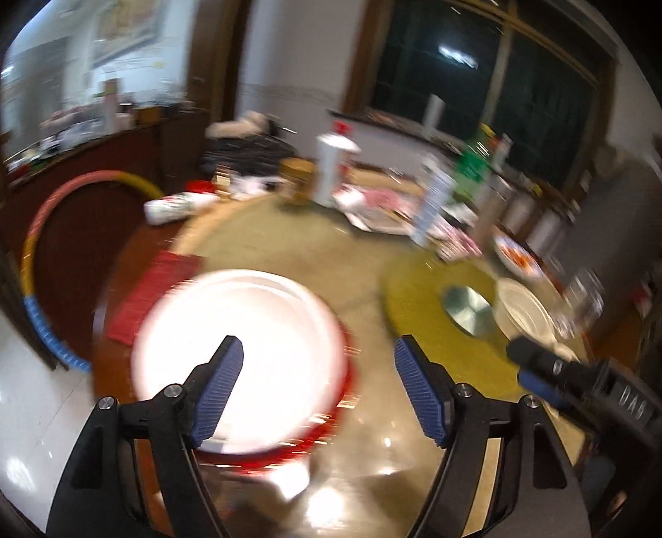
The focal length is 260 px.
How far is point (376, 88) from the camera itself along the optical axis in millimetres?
1407

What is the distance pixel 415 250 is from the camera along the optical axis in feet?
1.618

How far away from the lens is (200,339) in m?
0.192

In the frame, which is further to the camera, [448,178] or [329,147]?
[329,147]

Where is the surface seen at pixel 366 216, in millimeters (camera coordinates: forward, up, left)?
(529, 116, -102)

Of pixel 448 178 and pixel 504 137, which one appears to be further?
pixel 504 137

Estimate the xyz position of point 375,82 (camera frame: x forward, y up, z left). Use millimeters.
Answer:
(1382, 1312, -394)

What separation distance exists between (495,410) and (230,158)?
0.673m

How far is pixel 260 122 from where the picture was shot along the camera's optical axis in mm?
590

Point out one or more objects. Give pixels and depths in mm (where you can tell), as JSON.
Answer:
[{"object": "white bowls", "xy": [248, 343]}, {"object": "hoop", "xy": [37, 248]}, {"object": "red scalloped plates", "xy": [331, 418], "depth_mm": 179}, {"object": "red packet", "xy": [152, 289], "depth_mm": 310}]

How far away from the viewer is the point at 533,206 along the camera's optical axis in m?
1.071

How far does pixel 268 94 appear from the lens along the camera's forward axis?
1525 mm

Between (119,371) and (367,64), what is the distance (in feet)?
6.260

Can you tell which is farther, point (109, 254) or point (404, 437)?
point (109, 254)

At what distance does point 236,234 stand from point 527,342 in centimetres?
45.6

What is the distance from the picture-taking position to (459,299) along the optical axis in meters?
0.396

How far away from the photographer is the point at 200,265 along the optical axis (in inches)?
14.59

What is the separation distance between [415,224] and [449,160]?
25.7 cm
